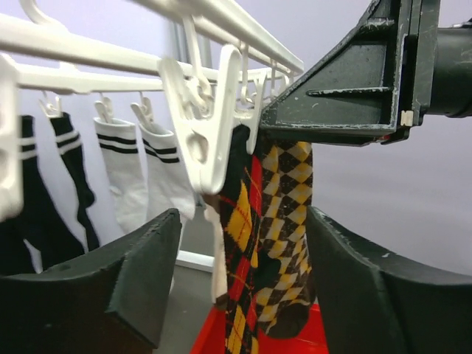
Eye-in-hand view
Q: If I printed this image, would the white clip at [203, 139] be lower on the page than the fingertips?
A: No.
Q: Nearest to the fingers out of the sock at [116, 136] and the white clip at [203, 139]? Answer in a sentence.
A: Closest is the white clip.
